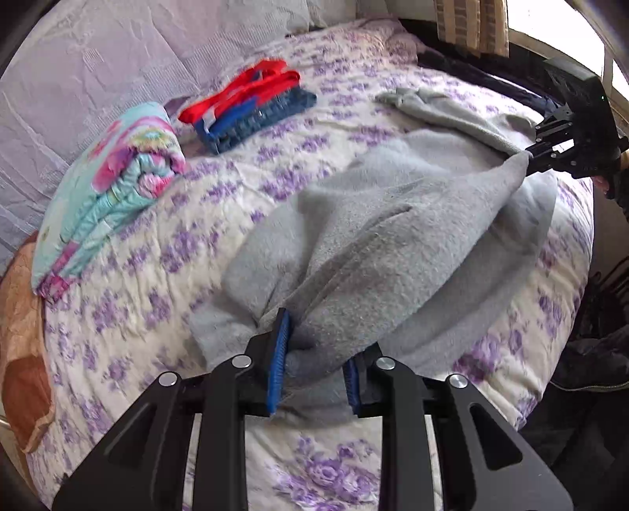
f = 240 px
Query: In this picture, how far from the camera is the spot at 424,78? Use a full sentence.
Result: The spot at 424,78 is at a depth of 470 mm.
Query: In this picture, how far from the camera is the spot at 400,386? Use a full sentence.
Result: The spot at 400,386 is at a depth of 63 mm.
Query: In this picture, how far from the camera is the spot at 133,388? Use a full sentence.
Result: The spot at 133,388 is at a depth of 178 mm.
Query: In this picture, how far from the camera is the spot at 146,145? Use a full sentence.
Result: The spot at 146,145 is at a depth of 285 mm.
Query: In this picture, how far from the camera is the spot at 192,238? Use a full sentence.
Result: The spot at 192,238 is at a depth of 268 mm.
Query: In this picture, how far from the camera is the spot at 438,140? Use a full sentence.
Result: The spot at 438,140 is at a depth of 245 mm.
